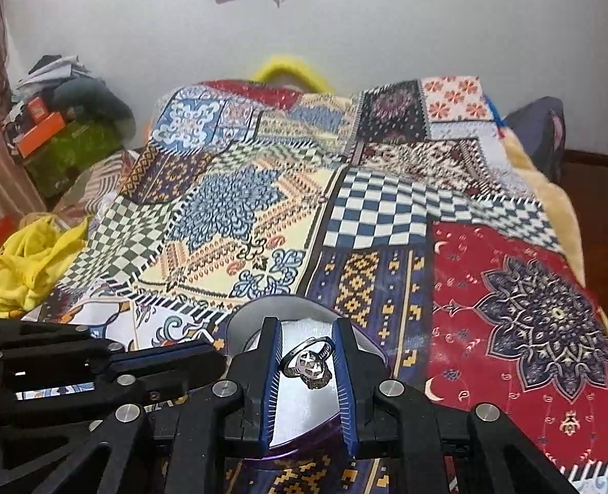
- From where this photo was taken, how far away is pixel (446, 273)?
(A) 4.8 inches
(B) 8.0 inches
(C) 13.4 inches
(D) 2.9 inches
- B
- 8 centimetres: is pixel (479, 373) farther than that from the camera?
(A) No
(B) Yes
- B
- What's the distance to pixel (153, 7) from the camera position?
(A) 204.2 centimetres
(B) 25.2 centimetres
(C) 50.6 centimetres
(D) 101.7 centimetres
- D
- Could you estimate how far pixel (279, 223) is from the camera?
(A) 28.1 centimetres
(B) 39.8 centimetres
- A
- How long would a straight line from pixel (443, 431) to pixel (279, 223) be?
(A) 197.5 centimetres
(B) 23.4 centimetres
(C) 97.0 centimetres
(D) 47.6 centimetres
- B
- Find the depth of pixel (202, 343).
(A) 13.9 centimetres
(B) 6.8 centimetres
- A
